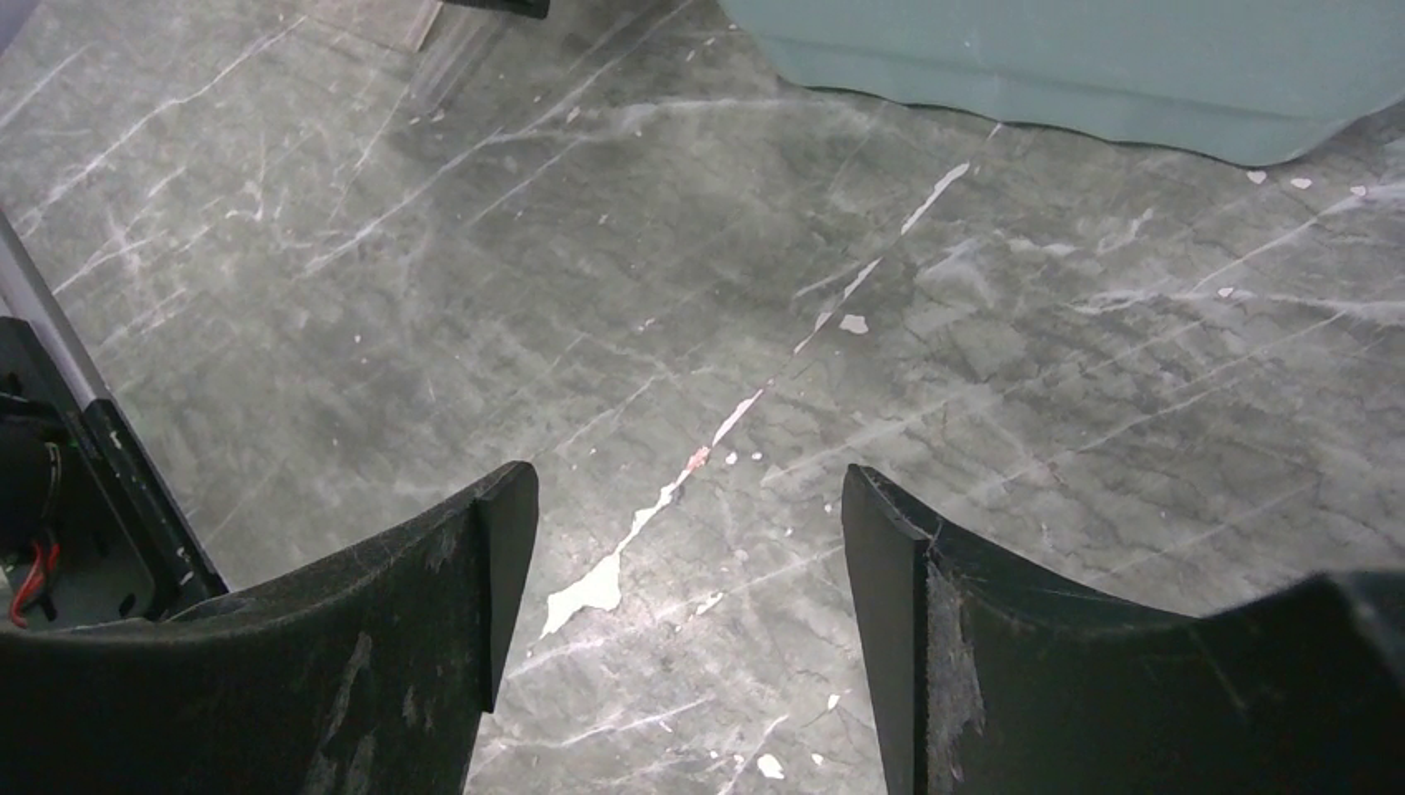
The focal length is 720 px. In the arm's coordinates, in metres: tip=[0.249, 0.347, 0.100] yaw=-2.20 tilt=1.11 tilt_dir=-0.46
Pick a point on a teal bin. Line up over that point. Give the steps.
Teal bin: pixel (1221, 78)
Where the gripper would land: (787, 507)
Offset right in the picture ≈ 0.119 m
Offset up in the picture ≈ 0.094 m
Picture right, in the arm's axes = (cos(yaw), sin(yaw)) = (cos(-2.20), sin(-2.20)) = (-0.589, -0.808)
Picture up, in the arm's axes = (-sin(yaw), cos(yaw)) = (0.808, -0.589)
Move = offset right × picture right + offset up × picture up = 0.119 × (-0.589, -0.808) + 0.094 × (0.808, -0.589) = (0.006, -0.152) m
Target = tip + move = (0.249, 0.347) + (0.006, -0.152) = (0.255, 0.195) m
Length of the move = √(0.006² + (-0.152)²) = 0.152 m
Lined up already (within 0.02 m)? 0.152 ≥ 0.02, so no
